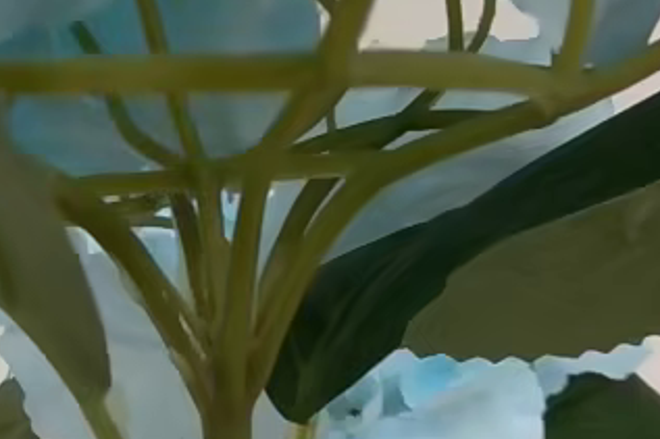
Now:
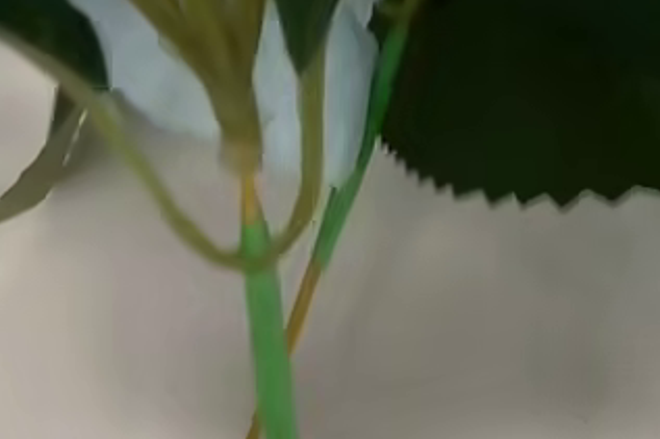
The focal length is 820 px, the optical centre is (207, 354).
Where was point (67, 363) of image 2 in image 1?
out of view
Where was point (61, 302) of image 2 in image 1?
out of view
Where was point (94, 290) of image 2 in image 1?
out of view
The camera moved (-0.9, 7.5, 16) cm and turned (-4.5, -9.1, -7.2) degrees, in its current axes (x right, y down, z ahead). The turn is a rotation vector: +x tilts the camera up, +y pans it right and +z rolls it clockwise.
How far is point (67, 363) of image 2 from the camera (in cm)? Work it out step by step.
Same point in image 1: out of view, so can't triangulate
Depth by eye ≈ 20.6 cm
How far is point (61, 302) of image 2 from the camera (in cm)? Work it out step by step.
Same point in image 1: out of view, so can't triangulate
Depth by eye ≈ 20.7 cm
